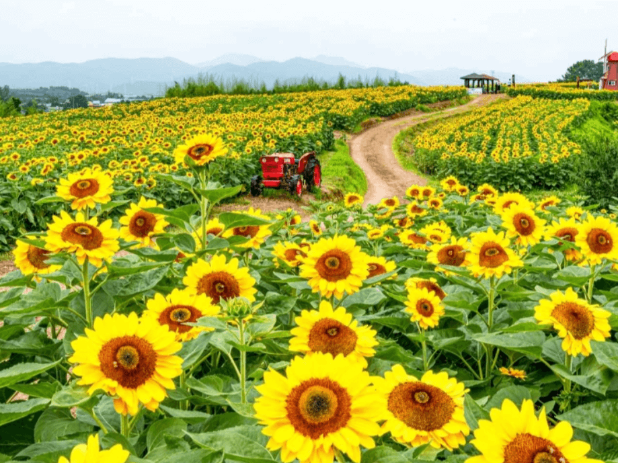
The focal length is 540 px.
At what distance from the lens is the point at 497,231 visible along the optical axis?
3.31 m

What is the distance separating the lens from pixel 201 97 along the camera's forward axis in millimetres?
32028

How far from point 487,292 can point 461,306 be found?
0.67ft

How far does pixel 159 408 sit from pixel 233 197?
34.4ft

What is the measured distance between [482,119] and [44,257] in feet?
87.1

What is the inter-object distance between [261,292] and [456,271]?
0.86 metres

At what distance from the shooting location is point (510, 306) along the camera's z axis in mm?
2188

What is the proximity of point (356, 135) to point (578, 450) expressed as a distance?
23138 millimetres

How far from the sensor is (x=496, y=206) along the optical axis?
134 inches

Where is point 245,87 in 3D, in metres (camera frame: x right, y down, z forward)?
(-4.40, -10.04, 37.49)

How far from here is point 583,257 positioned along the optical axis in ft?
8.32

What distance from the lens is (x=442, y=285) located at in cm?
258

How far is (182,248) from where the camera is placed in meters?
2.11

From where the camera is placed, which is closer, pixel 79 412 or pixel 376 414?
pixel 376 414

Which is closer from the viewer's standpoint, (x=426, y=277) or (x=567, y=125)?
(x=426, y=277)

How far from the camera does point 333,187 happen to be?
45.6 ft

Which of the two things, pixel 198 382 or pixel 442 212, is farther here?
pixel 442 212

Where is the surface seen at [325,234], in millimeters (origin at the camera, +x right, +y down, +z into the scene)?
(116, 18, 3696)

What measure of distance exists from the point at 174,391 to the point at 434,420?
656 mm

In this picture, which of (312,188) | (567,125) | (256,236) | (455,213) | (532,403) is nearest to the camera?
(532,403)

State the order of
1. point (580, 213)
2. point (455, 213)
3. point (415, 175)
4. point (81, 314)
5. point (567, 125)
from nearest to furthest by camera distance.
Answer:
point (81, 314), point (580, 213), point (455, 213), point (415, 175), point (567, 125)

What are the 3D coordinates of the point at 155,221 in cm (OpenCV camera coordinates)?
(-68, -4, 236)

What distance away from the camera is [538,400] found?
1.79 m
